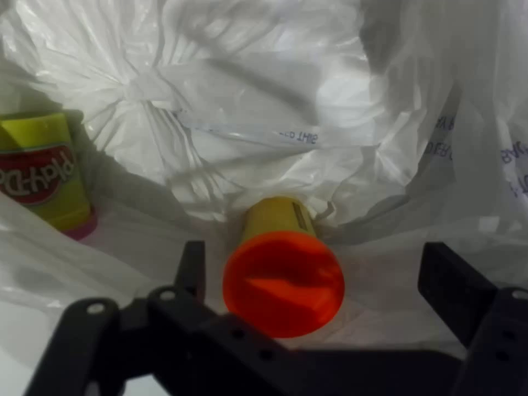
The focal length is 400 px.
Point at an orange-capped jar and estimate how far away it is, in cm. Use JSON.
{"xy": [282, 281], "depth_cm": 15.9}
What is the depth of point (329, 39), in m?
0.170
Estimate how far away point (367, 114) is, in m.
0.182
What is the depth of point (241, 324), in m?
0.096
